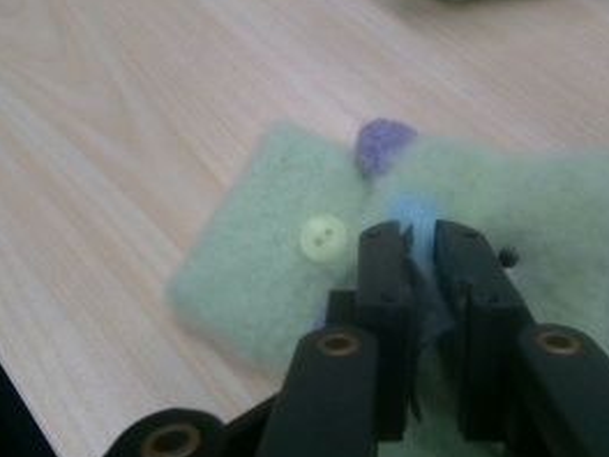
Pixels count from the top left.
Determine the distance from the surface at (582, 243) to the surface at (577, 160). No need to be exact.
30mm
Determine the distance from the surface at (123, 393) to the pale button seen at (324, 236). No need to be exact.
64mm
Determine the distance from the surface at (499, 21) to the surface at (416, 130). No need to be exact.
47mm
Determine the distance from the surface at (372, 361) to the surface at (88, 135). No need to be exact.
133mm
